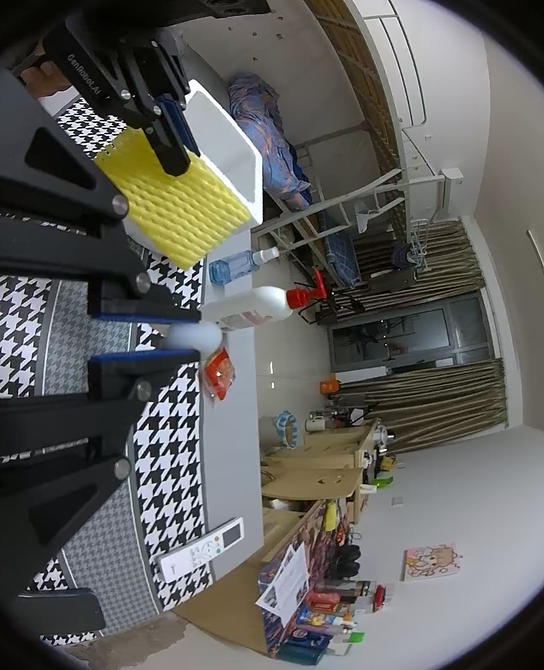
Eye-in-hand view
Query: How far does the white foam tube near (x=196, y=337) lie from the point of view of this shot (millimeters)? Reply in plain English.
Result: The white foam tube near (x=196, y=337) sits about 124 millimeters away.
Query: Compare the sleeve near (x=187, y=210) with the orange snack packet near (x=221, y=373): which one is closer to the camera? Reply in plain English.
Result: The sleeve is closer to the camera.
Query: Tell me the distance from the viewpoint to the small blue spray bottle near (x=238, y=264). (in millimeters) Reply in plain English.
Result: Approximately 430 millimeters.
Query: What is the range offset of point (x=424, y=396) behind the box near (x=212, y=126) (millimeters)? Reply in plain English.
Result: Looks like 2679 millimeters.
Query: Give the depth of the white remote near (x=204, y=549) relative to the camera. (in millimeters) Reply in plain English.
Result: Its depth is about 275 millimeters.
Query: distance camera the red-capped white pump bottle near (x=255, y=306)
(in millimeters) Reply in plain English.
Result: About 355 millimeters from the camera.
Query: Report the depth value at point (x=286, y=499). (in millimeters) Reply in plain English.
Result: Estimated at 902 millimeters.
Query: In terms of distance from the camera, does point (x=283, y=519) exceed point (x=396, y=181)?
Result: No.
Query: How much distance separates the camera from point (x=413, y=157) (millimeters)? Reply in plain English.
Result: It's about 2097 millimeters away.
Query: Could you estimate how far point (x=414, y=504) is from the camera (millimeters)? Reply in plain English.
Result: Around 1394 millimeters.
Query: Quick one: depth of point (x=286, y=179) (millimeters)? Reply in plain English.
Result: Around 1475 millimeters.
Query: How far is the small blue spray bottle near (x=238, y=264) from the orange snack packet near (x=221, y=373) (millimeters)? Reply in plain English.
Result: roughly 186 millimeters
